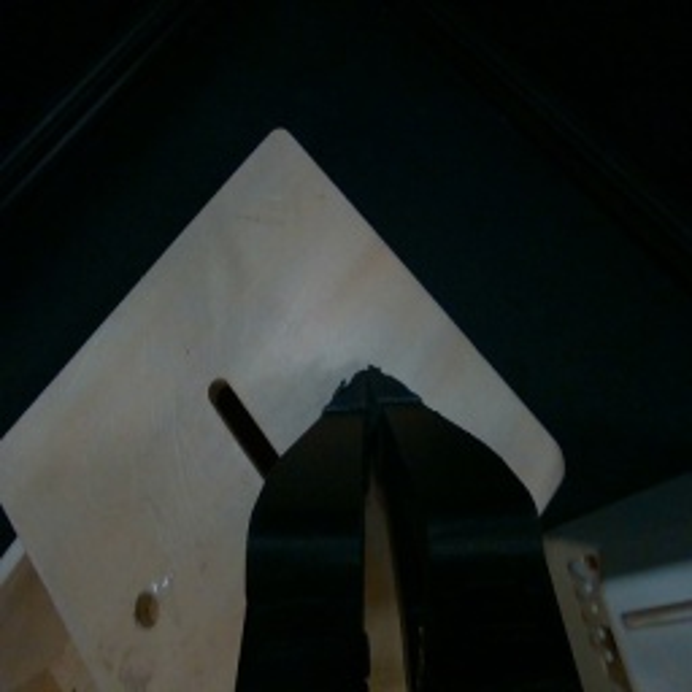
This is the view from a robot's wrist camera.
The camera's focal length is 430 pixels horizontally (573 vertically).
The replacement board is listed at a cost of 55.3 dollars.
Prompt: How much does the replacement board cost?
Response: The replacement board costs 55.3 dollars.

Prompt: The point seen at (258, 325) — depth? Tell me briefly.
Response: Estimated at 141 mm.

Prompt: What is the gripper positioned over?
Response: The gripper is over a pale board that has a slot and a round hole in it.

Prompt: What is the depth value of the point at (182, 387)? Tell me briefly.
Response: Looks like 137 mm.

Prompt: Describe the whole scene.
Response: The photo is dimly lit and shows a pale, wood-like board with rounded corners, turned at an angle against a very dark background. A gripper reaches in from the bottom edge in front of the board. Parts of other pale objects show in the lower corners.

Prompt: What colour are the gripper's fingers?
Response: Black

Prompt: Estimate the extra distance from the camera to the point at (239, 268) compared with the point at (317, 531). Tell me briefly.
Response: It's 73 mm deeper.

Prompt: camera to the point at (41, 368) longer than camera to the point at (193, 552)?
Response: yes

